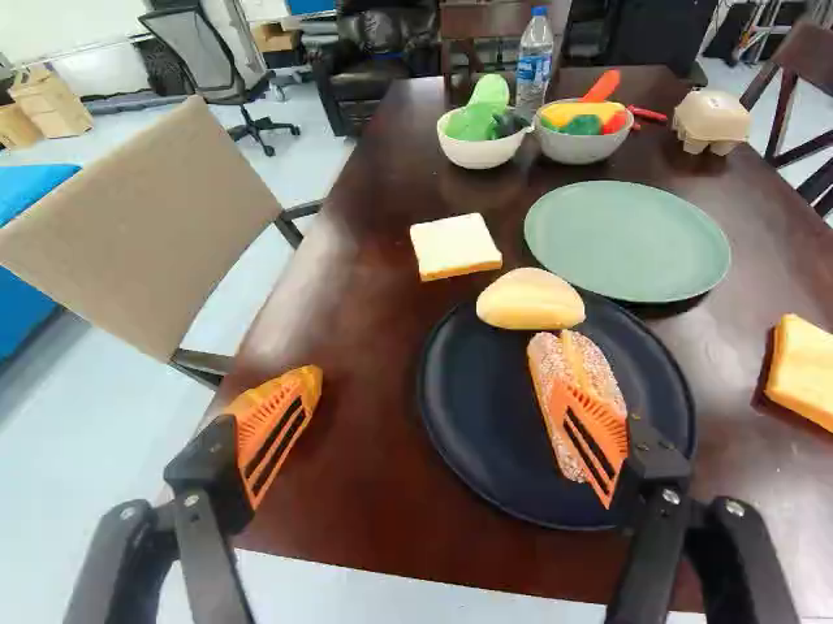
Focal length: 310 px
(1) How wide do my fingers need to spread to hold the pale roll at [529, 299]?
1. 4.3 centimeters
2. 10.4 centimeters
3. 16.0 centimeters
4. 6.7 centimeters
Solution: 4
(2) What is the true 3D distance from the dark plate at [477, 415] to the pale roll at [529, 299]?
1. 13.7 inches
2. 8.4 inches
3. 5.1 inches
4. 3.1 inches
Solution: 3
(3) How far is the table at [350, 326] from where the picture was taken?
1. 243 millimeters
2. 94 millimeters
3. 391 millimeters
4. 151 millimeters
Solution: 3
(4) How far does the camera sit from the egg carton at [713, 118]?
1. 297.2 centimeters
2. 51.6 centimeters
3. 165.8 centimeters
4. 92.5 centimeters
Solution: 2
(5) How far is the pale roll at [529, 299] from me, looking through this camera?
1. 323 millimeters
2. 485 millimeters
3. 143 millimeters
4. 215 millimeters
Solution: 1
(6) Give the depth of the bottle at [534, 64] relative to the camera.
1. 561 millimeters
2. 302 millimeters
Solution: 1
